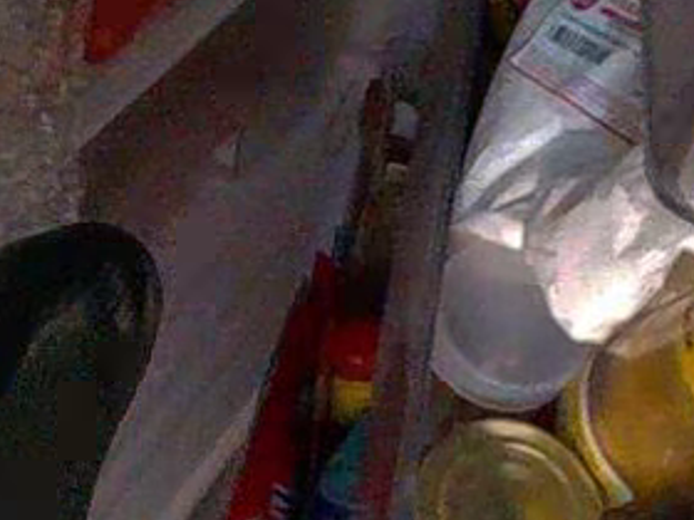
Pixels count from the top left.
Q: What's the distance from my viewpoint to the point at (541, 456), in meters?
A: The point at (541, 456) is at a depth of 0.295m.
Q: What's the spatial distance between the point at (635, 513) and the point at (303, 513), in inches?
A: The vector from the point at (635, 513) to the point at (303, 513) has a length of 9.7in.
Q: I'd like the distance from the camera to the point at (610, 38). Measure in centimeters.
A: From the viewpoint of this photo, the point at (610, 38) is 27.3cm away.
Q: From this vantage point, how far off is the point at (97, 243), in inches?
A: From where the picture was taken, the point at (97, 243) is about 3.6in away.
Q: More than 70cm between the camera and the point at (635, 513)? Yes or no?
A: no
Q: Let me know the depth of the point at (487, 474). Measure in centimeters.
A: The range from the camera to the point at (487, 474) is 29.2cm.
